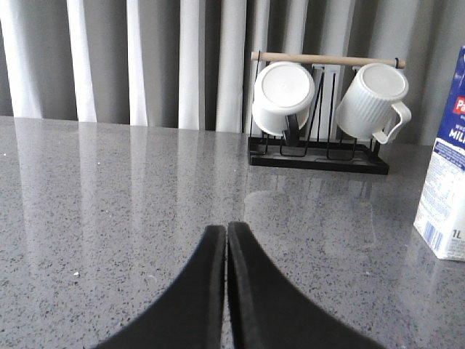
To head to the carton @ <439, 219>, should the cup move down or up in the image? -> down
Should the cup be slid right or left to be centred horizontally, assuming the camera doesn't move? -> left
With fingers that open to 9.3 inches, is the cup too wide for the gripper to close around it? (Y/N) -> N
